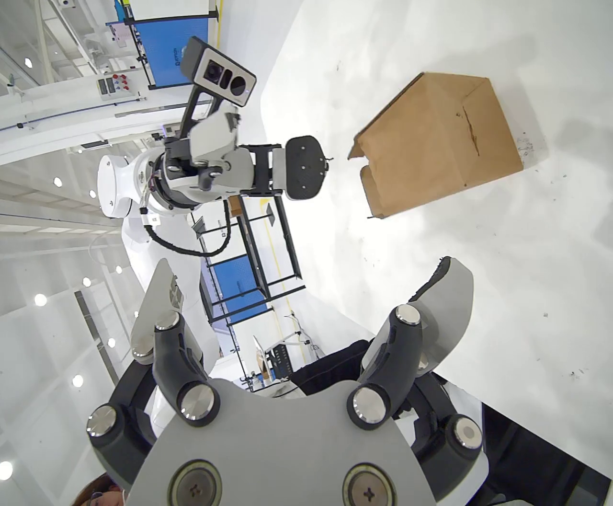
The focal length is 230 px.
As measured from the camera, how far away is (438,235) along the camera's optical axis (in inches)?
10.44

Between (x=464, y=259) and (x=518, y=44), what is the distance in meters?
0.192

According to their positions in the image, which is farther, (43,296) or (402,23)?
(43,296)

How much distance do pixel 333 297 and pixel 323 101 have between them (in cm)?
47.3

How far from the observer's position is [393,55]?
9.67 inches

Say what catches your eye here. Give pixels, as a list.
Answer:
- carton [436, 143]

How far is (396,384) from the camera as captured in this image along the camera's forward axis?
0.204ft

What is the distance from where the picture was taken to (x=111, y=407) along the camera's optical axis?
6.7 centimetres

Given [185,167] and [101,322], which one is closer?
[185,167]

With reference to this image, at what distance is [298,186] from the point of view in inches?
8.64

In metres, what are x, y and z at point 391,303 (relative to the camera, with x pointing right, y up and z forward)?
(0.165, -0.104, 0.393)

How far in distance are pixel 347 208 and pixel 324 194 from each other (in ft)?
0.294

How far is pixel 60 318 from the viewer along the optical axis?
3.138 meters

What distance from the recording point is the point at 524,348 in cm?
20.1

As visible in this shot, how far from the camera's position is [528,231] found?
177 millimetres

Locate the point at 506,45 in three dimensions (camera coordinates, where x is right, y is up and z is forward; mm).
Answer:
(161, 150, 150)

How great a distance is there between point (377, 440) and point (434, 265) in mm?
282

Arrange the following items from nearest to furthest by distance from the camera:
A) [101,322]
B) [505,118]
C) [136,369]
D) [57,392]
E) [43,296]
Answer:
1. [136,369]
2. [505,118]
3. [57,392]
4. [43,296]
5. [101,322]
